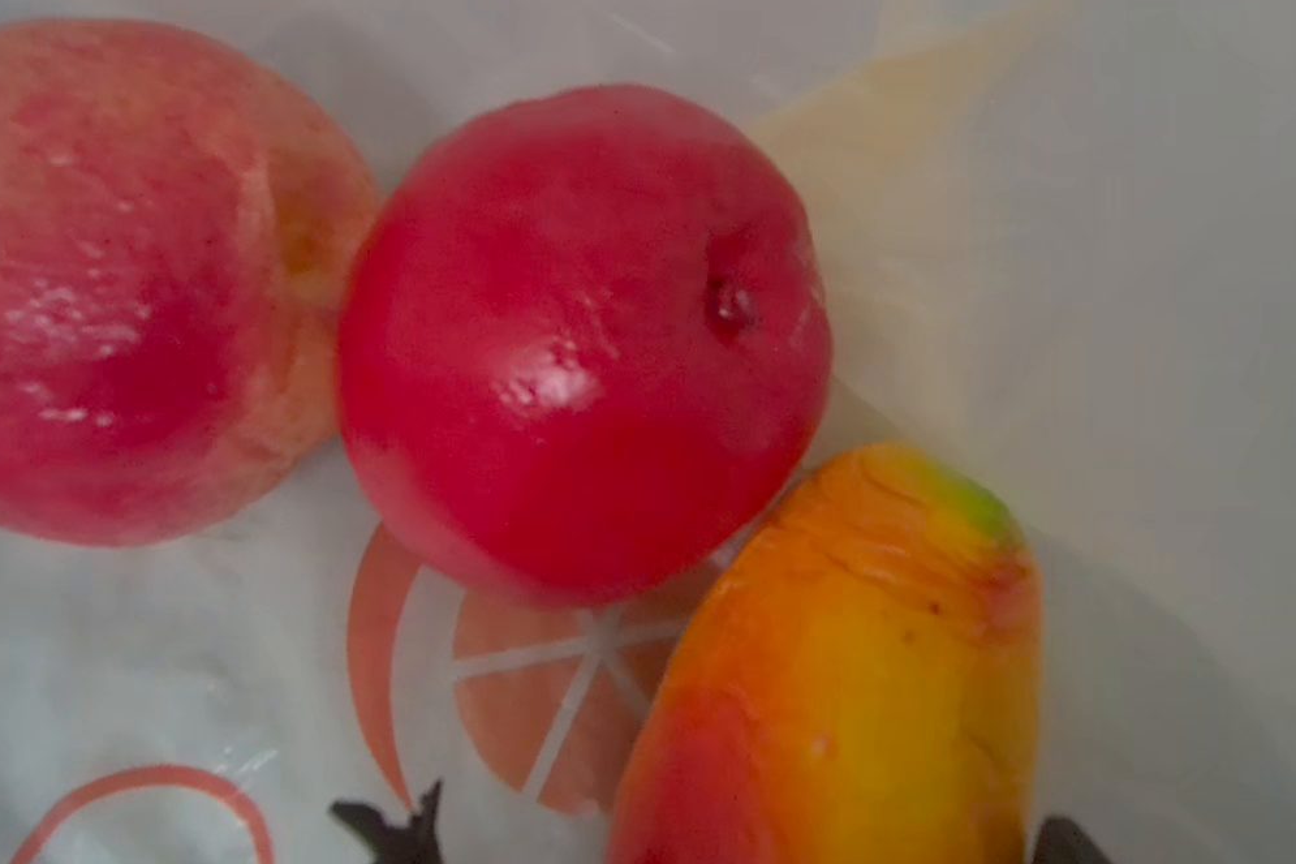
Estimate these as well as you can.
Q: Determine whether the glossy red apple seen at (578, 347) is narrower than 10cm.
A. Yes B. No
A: A.
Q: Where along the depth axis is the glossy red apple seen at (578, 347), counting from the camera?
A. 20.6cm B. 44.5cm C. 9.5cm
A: C.
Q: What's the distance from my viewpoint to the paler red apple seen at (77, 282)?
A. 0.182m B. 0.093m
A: B.
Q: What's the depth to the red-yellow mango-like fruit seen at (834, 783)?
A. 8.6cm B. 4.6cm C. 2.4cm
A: A.
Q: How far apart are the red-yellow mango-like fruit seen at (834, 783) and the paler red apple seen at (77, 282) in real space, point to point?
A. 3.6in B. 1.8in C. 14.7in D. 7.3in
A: A.
